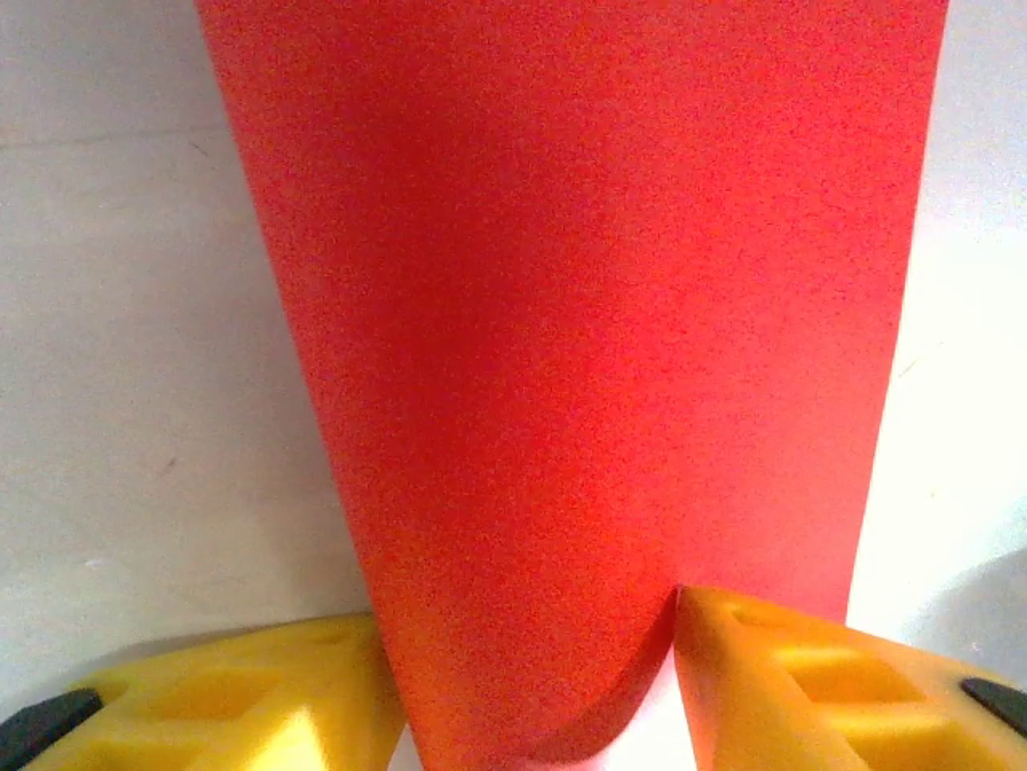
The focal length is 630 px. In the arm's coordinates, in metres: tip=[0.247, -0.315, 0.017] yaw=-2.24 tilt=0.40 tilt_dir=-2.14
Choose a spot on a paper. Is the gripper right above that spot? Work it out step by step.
Paper: at (578, 322)
Where the gripper would land: (524, 619)
Error right in the image ~ 0.004 m
Error up in the image ~ 0.048 m
Image right, in the arm's axes = (cos(yaw), sin(yaw)) = (cos(-2.24), sin(-2.24)) = (-0.620, -0.784)
Image up, in the arm's axes = (-sin(yaw), cos(yaw)) = (0.784, -0.620)
Move = error right * image right + error up * image up = 0.004 * (-0.620, -0.784) + 0.048 * (0.784, -0.620) = (0.035, -0.033) m
New position = tip + move = (0.247, -0.315) + (0.035, -0.033) = (0.282, -0.348) m
Distance to move = sqrt(0.035**2 + (-0.033)**2) = 0.048 m
Lined up (within 0.02 m)? 0.048 >= 0.02, so no
